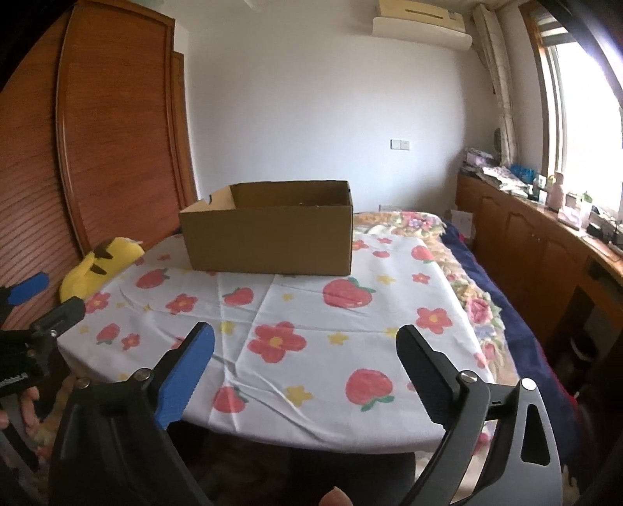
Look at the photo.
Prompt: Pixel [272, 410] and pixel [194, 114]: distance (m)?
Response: 2.50 metres

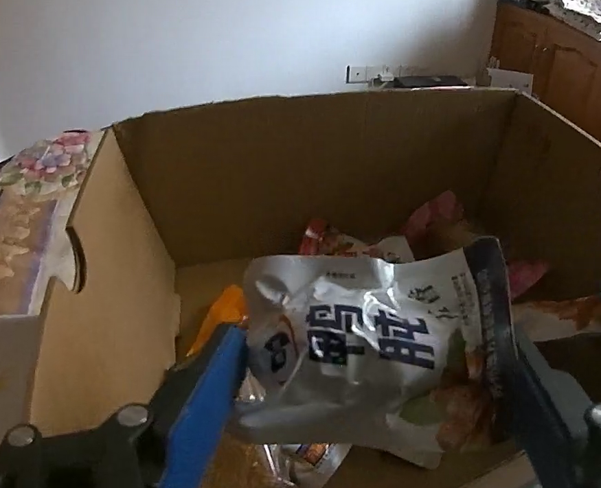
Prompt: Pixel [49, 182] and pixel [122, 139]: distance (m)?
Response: 0.75 metres

